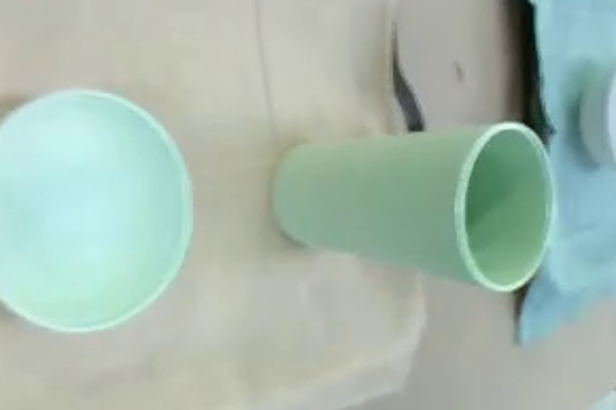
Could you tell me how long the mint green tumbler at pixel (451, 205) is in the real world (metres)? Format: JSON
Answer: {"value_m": 0.169}
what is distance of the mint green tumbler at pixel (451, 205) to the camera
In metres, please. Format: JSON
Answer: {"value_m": 0.363}
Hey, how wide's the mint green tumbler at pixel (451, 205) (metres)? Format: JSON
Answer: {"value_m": 0.069}
